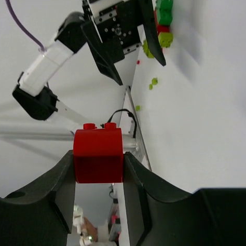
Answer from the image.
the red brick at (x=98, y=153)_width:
3.2 cm.
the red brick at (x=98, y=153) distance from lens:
13.1 cm.
